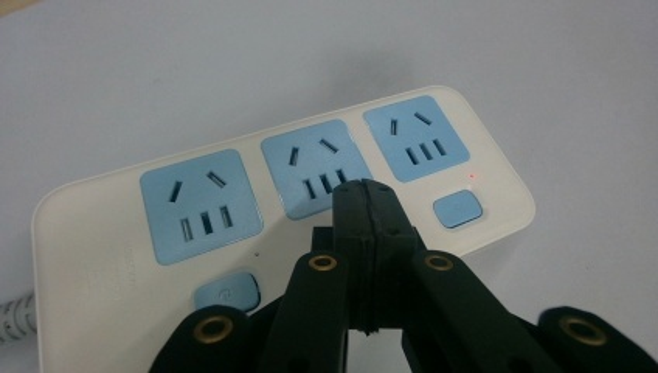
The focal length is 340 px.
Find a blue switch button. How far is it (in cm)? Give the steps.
Pixel: (458, 209)
Edge pixels: (452, 195), (463, 222)
Apparent size = sqrt((463 - 452)**2 + (222 - 195)**2) = 29 px
Physical size ~ 1.1 cm
Distance = focal length * physical size / apparent size = 340 * 1.1 / 29 = 12.9 cm
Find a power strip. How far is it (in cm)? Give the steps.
Pixel: (169, 237)
Edge pixels: (38, 297), (508, 165)
Apparent size = sqrt((508 - 38)**2 + (297 - 165)**2) = 488 px
Physical size ~ 16.5 cm
Distance = focal length * physical size / apparent size = 340 * 16.5 / 488 = 11.5 cm
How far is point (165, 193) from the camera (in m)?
0.11
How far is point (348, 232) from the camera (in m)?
0.08
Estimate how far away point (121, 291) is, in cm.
9.8
